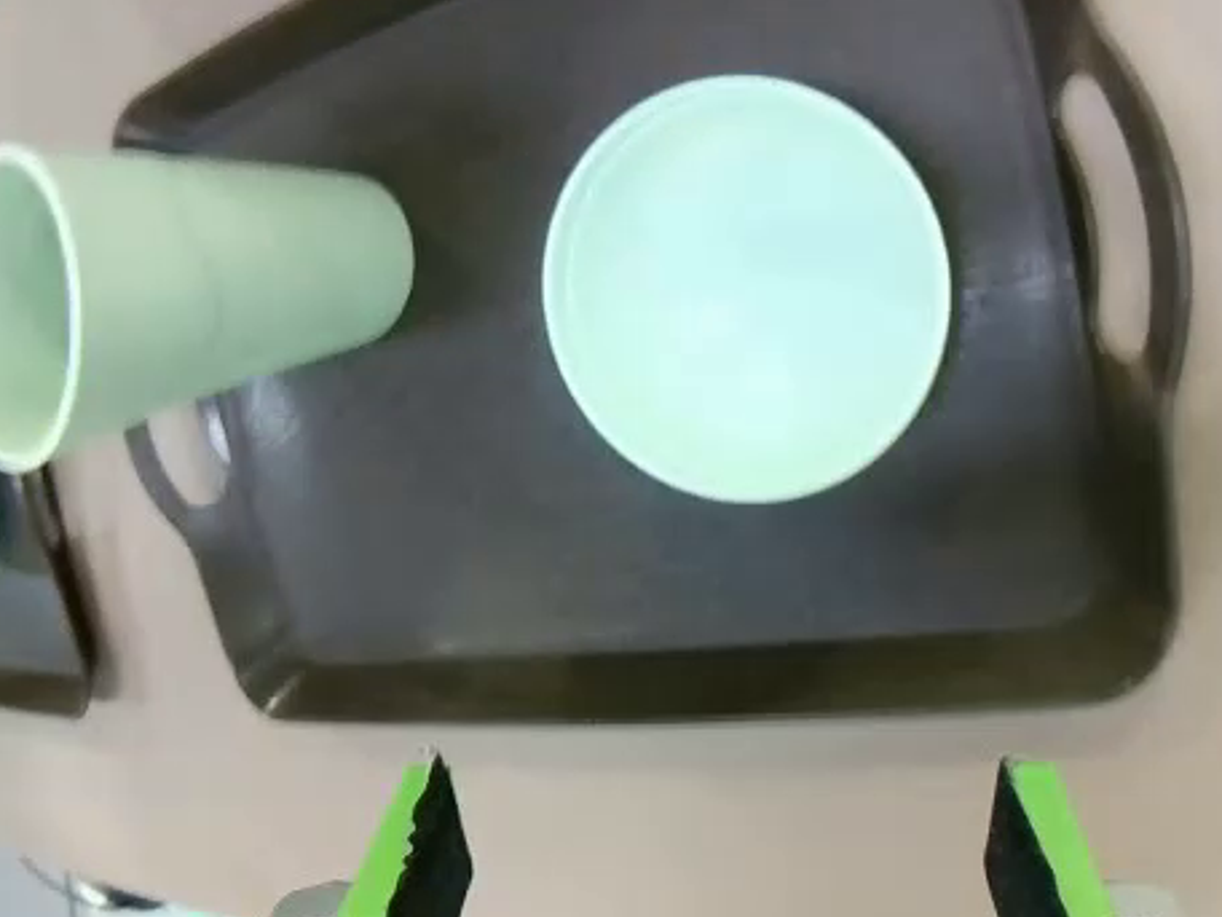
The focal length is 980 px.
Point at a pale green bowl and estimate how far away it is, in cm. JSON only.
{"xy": [743, 285], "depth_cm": 29.2}
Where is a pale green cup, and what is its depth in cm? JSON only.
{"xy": [170, 304], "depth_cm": 22.9}
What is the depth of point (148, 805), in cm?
52.6
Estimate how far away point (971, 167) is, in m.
0.28
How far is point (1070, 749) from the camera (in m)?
0.32
